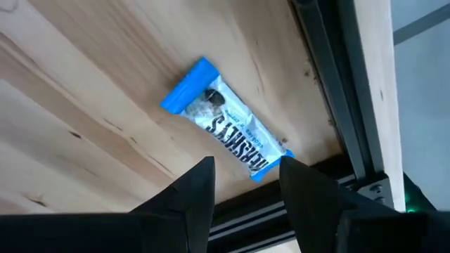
**Question:** If the single blue-silver candy bar at pixel (226, 140) were pushed sideways until it fit snugly against the dark frame rail at pixel (330, 91), which way would it travel in the photo, left or right?
**Answer:** Right.

**Question:** If a bug swapped left and right in a detector, which object would it wrongly call the right one, the single blue-silver candy bar at pixel (226, 140) or the dark frame rail at pixel (330, 91)?
**Answer:** The single blue-silver candy bar.

**Question:** Cropping slivers off the image's upper edge, which object is lost sooner, the single blue-silver candy bar at pixel (226, 140) or the dark frame rail at pixel (330, 91)?
**Answer:** The dark frame rail.

**Question:** A horizontal line sweeps down the photo from the top edge. Which of the single blue-silver candy bar at pixel (226, 140) or the dark frame rail at pixel (330, 91) does it touch first?
**Answer:** The dark frame rail.

